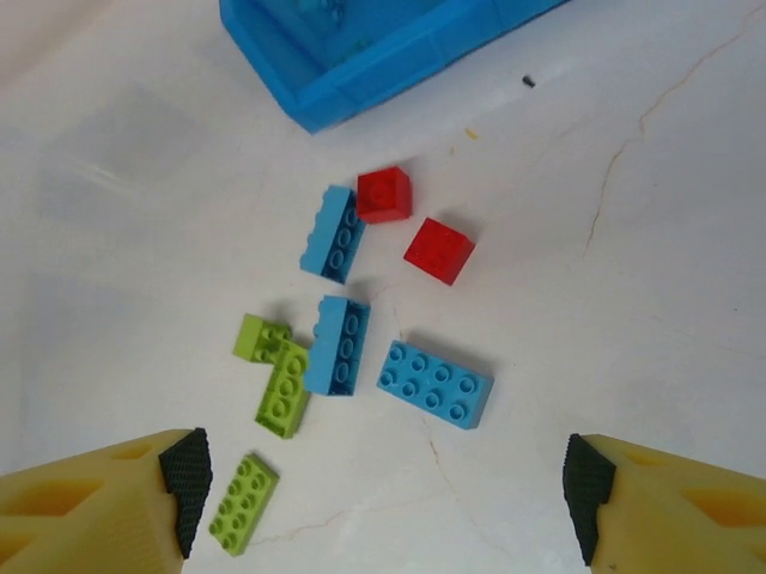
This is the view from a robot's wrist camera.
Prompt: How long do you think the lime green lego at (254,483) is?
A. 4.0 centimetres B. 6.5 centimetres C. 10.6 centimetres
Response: B. 6.5 centimetres

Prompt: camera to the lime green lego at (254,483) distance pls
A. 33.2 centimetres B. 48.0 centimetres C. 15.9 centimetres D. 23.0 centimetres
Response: A. 33.2 centimetres

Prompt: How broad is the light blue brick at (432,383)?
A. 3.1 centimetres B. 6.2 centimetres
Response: A. 3.1 centimetres

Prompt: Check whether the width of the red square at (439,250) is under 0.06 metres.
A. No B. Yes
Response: B. Yes

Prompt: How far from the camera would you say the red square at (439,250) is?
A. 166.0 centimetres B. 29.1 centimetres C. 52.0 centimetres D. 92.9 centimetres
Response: B. 29.1 centimetres

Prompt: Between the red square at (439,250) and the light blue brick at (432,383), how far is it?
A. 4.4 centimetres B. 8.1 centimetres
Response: B. 8.1 centimetres

